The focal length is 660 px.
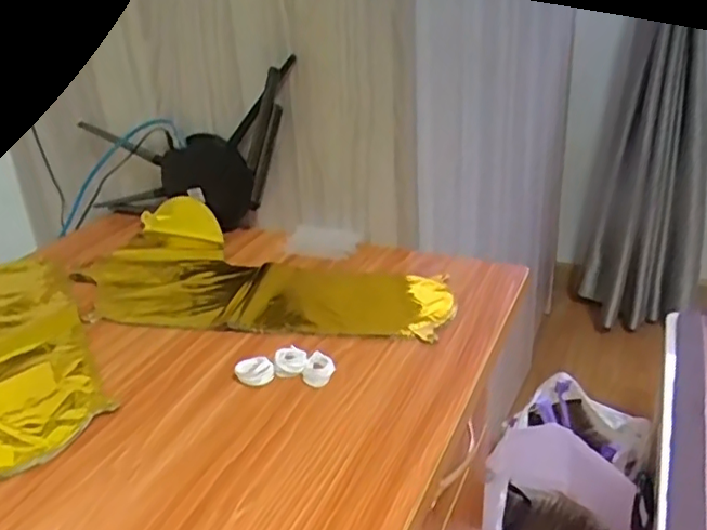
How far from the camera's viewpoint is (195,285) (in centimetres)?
69.1

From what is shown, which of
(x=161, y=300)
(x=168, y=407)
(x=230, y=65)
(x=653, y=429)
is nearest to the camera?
(x=168, y=407)

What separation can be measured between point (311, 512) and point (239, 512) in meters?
0.045

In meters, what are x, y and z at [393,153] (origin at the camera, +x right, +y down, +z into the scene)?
(0.042, -0.118, 0.700)

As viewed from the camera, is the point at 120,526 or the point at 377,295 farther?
the point at 377,295

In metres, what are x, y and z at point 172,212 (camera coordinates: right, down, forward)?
(-0.216, -0.063, 0.795)

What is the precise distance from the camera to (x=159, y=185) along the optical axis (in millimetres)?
817

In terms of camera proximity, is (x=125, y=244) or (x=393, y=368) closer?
(x=393, y=368)

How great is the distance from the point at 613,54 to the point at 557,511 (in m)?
1.143

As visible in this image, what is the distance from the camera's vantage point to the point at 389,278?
0.674 meters

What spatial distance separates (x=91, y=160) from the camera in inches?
34.95

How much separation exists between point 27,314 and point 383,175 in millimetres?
383

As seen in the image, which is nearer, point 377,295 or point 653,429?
point 377,295

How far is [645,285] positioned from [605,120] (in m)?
0.454

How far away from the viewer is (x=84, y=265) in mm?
710

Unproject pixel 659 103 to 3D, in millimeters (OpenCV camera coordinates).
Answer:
(669, -354, 1452)

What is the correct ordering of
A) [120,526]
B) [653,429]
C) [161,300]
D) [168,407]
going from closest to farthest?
1. [120,526]
2. [168,407]
3. [161,300]
4. [653,429]

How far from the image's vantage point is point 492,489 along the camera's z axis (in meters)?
1.035

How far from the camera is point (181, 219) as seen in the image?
2.595 feet

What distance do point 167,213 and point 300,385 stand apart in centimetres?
36.9

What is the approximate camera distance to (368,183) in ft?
2.366

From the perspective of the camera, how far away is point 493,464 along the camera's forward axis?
3.958ft

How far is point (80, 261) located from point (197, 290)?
14.7 centimetres
